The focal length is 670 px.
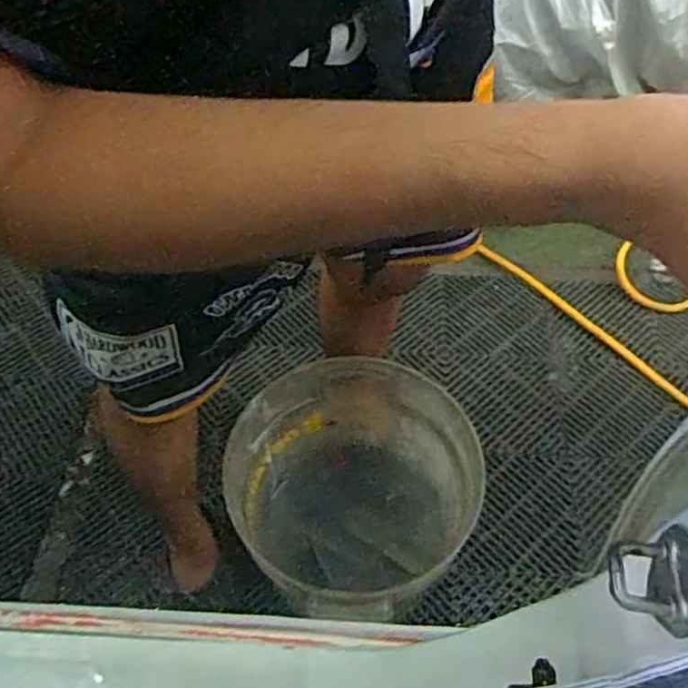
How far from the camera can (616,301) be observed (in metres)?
1.30

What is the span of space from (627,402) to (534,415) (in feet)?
0.54

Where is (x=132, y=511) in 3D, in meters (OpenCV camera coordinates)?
(-0.328, 0.261, 1.041)

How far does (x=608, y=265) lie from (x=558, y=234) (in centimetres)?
11.7

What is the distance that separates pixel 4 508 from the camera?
105.0 cm

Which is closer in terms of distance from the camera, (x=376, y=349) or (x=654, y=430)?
(x=376, y=349)

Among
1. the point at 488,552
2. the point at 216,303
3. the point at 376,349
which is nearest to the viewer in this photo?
the point at 216,303

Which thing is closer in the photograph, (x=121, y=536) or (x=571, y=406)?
(x=121, y=536)

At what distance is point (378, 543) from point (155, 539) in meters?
0.33

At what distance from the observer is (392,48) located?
1.327 ft

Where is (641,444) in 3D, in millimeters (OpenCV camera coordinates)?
(489, 165, 1104)

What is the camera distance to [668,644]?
0.33 m

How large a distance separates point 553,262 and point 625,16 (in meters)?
0.51

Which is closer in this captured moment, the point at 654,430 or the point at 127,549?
the point at 127,549

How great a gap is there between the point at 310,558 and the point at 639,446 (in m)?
0.57

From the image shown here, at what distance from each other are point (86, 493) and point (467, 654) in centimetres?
75.2

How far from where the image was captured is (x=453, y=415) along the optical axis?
2.793 ft

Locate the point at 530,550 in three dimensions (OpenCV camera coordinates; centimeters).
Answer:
(28.3, 31.3, 101.6)

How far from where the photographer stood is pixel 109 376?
55.0cm

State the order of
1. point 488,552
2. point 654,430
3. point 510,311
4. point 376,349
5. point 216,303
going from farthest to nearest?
point 510,311 → point 654,430 → point 488,552 → point 376,349 → point 216,303

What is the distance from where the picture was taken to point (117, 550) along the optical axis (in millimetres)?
1003

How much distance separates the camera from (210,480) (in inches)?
38.53

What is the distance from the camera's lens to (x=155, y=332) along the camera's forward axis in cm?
53.4
